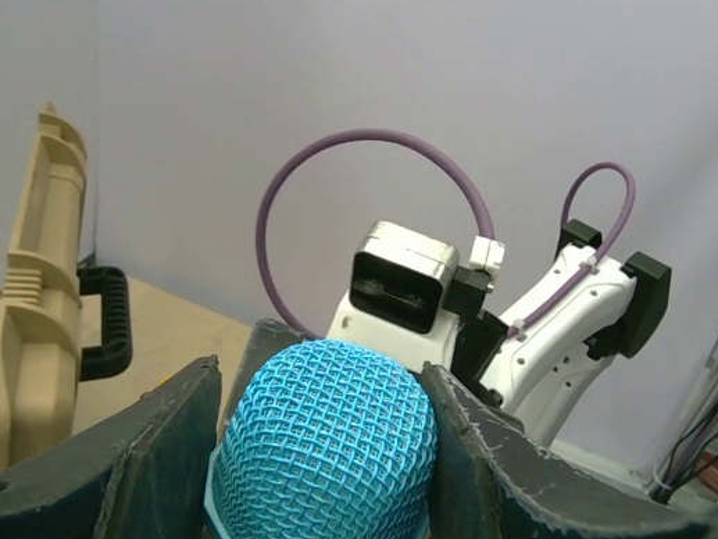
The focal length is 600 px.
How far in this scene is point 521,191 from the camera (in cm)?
82.1

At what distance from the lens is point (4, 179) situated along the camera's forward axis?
0.86 m

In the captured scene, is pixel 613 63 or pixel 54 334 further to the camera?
pixel 613 63

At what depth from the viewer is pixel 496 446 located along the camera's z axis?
9.1cm

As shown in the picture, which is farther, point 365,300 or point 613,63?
point 613,63

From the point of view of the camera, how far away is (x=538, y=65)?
0.76m

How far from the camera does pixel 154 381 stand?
877 millimetres

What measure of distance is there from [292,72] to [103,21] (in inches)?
12.98

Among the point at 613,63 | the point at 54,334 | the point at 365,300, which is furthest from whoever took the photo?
the point at 613,63

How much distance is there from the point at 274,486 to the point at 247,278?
0.95 meters

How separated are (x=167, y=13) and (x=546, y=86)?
56.0 cm

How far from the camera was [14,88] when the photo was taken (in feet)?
2.70

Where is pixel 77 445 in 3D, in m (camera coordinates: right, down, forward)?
(-0.043, 0.027, 0.090)

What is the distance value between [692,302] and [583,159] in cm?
25.0

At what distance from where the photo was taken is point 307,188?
0.92 meters

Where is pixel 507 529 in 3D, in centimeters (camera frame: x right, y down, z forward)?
(1.8, 3.2, 7.2)

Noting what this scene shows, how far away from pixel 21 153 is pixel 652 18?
34.09 inches

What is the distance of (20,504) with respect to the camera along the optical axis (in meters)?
0.06

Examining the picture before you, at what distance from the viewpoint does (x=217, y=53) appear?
88.6cm

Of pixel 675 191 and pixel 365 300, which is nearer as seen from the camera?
pixel 365 300

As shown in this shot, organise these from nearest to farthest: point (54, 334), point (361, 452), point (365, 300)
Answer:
point (361, 452) < point (365, 300) < point (54, 334)

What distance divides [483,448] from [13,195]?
0.97 meters

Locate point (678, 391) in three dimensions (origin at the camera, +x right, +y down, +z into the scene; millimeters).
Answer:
(464, 177, 864)
